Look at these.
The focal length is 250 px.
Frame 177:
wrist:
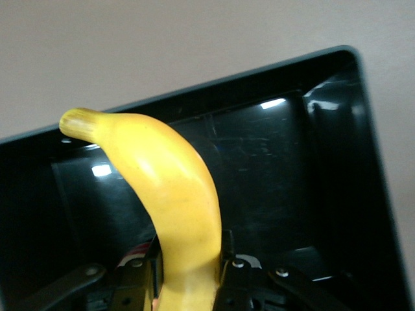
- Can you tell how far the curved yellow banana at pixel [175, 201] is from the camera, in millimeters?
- ~123 mm.
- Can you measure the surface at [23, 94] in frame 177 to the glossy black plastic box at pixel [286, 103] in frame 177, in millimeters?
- ~305 mm.
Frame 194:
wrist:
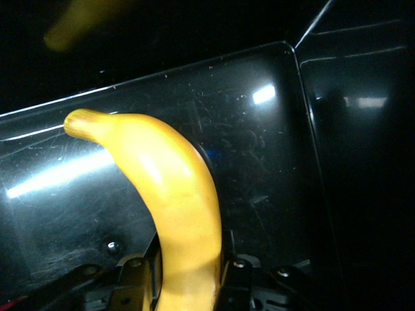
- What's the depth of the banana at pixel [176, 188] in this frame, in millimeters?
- ~126 mm.
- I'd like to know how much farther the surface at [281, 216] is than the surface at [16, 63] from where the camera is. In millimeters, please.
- ~47 mm.
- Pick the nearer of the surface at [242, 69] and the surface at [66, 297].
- The surface at [66, 297].
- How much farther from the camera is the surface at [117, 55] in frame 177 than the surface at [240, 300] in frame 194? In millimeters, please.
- 198 mm.
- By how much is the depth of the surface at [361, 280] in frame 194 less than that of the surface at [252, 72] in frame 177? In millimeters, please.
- 33 mm.
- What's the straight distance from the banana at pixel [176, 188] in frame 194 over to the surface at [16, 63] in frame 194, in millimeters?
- ~96 mm.
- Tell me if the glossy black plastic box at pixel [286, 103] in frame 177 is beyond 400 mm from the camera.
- No.
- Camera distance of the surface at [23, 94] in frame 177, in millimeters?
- ~294 mm.
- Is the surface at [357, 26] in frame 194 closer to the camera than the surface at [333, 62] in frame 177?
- Yes.
